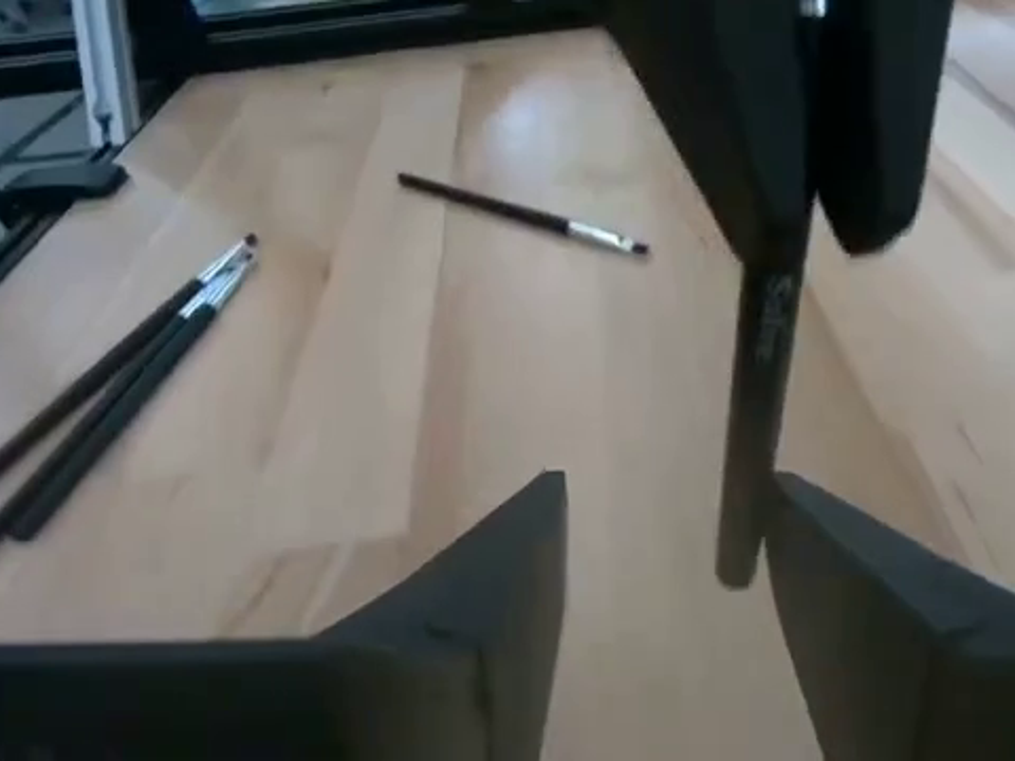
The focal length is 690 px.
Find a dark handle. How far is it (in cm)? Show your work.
Location: (151, 377)
Opposite edges: (16, 540), (207, 305)
Size in pixels = √((207 - 16)² + (540 - 305)²) = 303 px
Actual size ≈ 10.3 cm
Depth = focal length × actual size / size in pixels = 690 × 10.3 / 303 = 23.5 cm
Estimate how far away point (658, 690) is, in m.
0.152
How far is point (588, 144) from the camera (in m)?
0.349
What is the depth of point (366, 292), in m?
0.270
